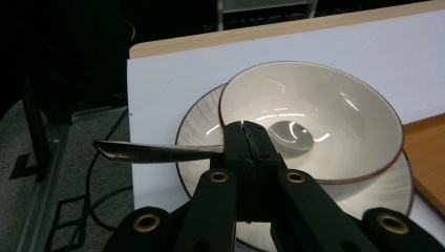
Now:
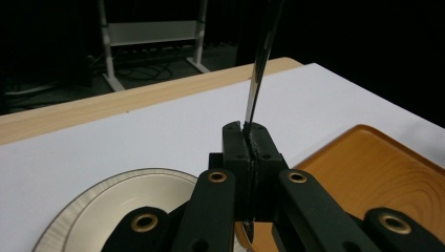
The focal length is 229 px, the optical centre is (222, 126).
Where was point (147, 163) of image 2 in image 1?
hidden
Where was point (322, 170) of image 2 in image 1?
out of view
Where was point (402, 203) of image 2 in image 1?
out of view
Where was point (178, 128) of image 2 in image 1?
[305, 57]
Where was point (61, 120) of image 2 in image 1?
[194, 46]
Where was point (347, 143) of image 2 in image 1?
out of view
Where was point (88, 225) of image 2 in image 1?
[237, 92]
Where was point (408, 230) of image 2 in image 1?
on the gripper
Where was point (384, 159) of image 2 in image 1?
out of view
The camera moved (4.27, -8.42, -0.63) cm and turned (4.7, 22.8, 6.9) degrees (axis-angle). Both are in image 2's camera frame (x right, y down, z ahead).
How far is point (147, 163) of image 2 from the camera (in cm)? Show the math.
Match in image 1: hidden, so can't triangulate
Depth: about 31.4 cm
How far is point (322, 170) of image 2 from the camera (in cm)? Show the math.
Match in image 1: out of view, so can't triangulate
Depth: about 35.6 cm
